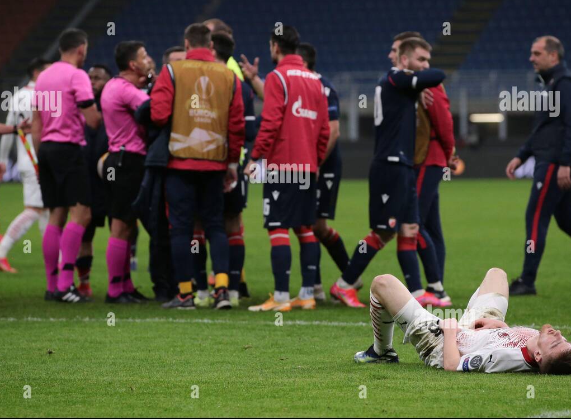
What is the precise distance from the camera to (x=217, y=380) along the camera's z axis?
1086 cm

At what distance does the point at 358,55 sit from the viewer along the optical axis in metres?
66.6

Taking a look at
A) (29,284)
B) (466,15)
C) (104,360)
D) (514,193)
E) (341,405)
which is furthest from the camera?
(466,15)

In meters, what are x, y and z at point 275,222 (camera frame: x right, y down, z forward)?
(-0.08, 0.10, 16.58)

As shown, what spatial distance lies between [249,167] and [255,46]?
51706mm

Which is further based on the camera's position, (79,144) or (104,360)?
(79,144)

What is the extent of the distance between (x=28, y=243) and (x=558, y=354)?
48.2ft

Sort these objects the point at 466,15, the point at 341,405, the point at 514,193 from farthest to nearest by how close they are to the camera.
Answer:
the point at 466,15 > the point at 514,193 > the point at 341,405

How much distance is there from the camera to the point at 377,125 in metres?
16.8

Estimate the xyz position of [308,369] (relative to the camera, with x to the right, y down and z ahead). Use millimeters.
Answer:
(130, 886, 11543)

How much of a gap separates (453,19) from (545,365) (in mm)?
58851

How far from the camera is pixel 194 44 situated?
1662cm

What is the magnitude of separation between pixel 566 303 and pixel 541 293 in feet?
4.72

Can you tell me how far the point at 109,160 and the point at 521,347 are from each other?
7.65 meters

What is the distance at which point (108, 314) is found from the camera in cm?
1630

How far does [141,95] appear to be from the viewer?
17290mm

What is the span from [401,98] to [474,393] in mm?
7062

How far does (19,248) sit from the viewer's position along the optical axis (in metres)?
28.2

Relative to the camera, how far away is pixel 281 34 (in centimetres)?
1667

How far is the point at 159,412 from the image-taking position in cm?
935

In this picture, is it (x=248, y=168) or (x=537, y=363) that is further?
(x=248, y=168)

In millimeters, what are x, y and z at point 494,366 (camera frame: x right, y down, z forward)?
(1093, 820, 10913)

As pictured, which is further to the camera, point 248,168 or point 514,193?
point 514,193
